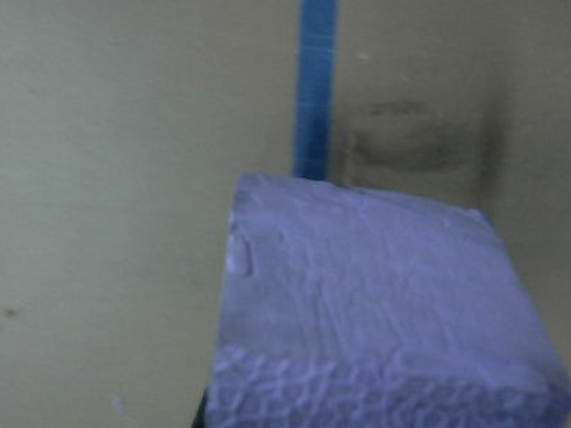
Given the surface at x=102, y=303 and the surface at x=385, y=380, return the one closer to the camera. Reply in plain English.
The nearer one is the surface at x=385, y=380.
Find the purple block and give the pixel. Answer 'not visible' if you can't see it.
x=381, y=360
Which is the more distant of the surface at x=506, y=336 and the surface at x=435, y=92? Reply in plain English.
The surface at x=435, y=92 is farther.
